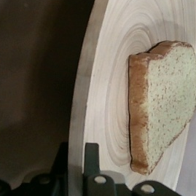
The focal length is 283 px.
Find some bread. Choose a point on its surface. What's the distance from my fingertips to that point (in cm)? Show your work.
Where the fingertips would meet: at (78, 170), depth ~ 16.4 cm
Bread: at (163, 100), depth ~ 26.5 cm
Ahead = object depth - fingertip depth = 26.5 - 16.4 = 10.1 cm
Right of the fingertips ~ 7.3 cm
Down from the fingertips ~ -2.7 cm
Total distance = sqrt(ahead**2 + right**2 + down**2) = sqrt(10.1**2 + 7.3**2 + (-2.7)**2) = 12.8 cm
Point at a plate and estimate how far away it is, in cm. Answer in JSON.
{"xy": [146, 17], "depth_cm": 24.8}
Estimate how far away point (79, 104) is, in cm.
13.1
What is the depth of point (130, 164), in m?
0.252
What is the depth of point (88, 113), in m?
0.133
